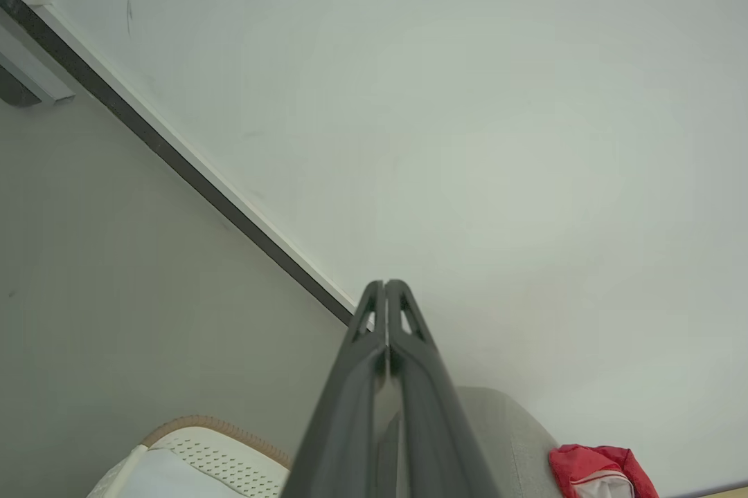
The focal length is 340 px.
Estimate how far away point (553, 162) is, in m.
0.616
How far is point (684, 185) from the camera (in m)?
0.615
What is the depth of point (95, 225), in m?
0.508
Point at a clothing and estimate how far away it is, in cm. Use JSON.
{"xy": [595, 470], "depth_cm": 55.9}
